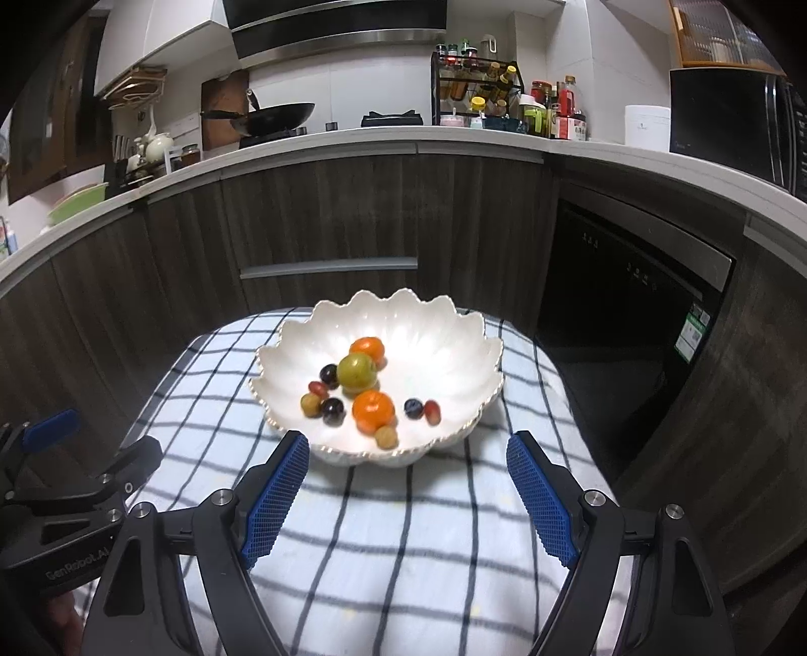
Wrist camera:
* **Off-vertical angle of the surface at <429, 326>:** 41 deg
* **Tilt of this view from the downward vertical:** 57 deg
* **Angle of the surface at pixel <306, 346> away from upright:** 39 deg
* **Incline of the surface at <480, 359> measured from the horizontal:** 52 deg
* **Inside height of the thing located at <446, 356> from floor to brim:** 0.063m
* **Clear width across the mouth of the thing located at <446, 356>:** 0.273m
